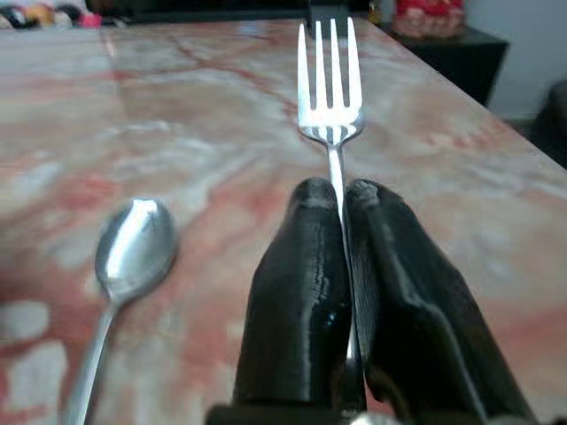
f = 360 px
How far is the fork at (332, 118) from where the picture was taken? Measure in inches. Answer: about 5.3 inches
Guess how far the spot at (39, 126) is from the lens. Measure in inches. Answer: about 13.5 inches
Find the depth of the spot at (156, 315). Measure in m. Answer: about 0.152 metres
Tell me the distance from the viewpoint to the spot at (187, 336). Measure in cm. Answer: about 14.4 centimetres
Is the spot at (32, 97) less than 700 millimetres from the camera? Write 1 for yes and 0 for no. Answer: 1
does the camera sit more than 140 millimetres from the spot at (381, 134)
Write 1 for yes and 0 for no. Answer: 1
